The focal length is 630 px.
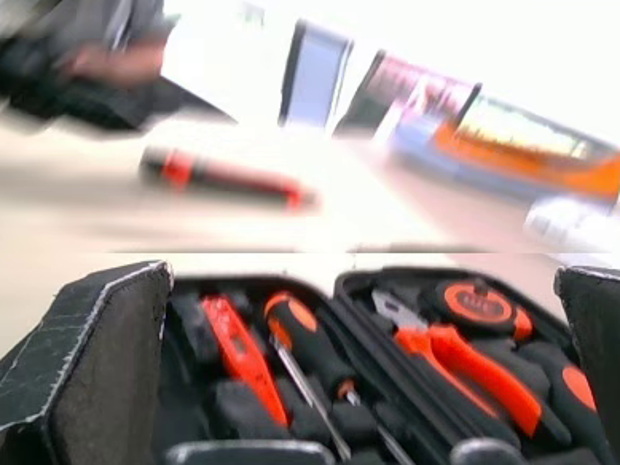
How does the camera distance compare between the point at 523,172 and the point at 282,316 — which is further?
the point at 523,172

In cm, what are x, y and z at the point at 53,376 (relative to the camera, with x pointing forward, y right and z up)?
(6.1, -2.5, -1.4)

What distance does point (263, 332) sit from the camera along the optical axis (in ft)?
1.136

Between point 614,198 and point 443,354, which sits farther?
point 614,198

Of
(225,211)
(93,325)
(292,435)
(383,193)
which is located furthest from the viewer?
(383,193)

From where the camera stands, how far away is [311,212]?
0.580 meters

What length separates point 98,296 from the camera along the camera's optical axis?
0.075 metres

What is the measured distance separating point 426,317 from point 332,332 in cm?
7.0

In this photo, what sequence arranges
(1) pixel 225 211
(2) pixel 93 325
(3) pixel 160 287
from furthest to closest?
(1) pixel 225 211 → (3) pixel 160 287 → (2) pixel 93 325

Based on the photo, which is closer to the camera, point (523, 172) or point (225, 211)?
point (225, 211)

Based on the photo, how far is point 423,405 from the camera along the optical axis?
27.9 centimetres

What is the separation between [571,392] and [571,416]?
1.5 cm

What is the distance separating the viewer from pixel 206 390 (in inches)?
11.50

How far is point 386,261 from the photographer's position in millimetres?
510

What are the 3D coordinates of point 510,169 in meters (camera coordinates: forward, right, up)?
(0.724, 0.232, 0.073)

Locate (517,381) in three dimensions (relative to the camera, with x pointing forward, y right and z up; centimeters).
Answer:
(31.8, 10.7, -7.7)

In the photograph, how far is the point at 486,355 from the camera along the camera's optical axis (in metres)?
0.343

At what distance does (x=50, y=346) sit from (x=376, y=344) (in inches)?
10.83

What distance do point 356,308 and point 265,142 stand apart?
0.461 meters

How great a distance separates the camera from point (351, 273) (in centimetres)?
40.4

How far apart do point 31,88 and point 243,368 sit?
0.866ft

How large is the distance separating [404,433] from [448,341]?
0.080 m

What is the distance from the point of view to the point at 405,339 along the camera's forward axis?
336mm
